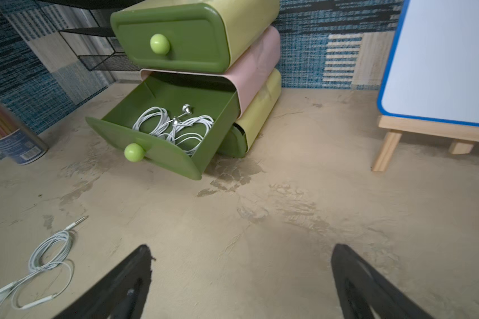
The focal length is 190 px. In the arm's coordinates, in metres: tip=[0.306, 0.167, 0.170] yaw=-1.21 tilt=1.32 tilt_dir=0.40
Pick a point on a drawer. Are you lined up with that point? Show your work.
Drawer: at (194, 27)
Where the gripper would land if lowered straight down: below the picture
Offset right in the picture ≈ -0.053 m
Offset up in the picture ≈ 0.226 m
Picture right, in the arm's axes = (cos(yaw), sin(yaw)) = (cos(-1.21), sin(-1.21)) = (0.353, -0.936)
Picture up, in the arm's axes = (-sin(yaw), cos(yaw)) = (0.936, 0.353)
Move = offset right × picture right + offset up × picture up = -0.053 × (0.353, -0.936) + 0.226 × (0.936, 0.353) = (0.193, 0.129) m
Target = tip + move = (0.306, 0.167) + (0.193, 0.129) = (0.499, 0.296) m
Distance to move = √(0.193² + 0.129²) = 0.232 m
Lined up (within 0.02 m)? 0.232 ≥ 0.02, so no
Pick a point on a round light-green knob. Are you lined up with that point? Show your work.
Round light-green knob: at (160, 45)
Where the gripper would land if lowered straight down: below the picture
Offset right in the picture ≈ -0.109 m
Offset up in the picture ≈ 0.239 m
Picture right, in the arm's axes = (cos(yaw), sin(yaw)) = (cos(-1.21), sin(-1.21)) = (0.353, -0.936)
Picture up, in the arm's axes = (-sin(yaw), cos(yaw)) = (0.936, 0.353)
Move = offset right × picture right + offset up × picture up = -0.109 × (0.353, -0.936) + 0.239 × (0.936, 0.353) = (0.185, 0.186) m
Target = tip + move = (0.306, 0.167) + (0.185, 0.186) = (0.491, 0.353) m
Distance to move = √(0.185² + 0.186²) = 0.262 m
Lined up (within 0.02 m)? 0.262 ≥ 0.02, so no
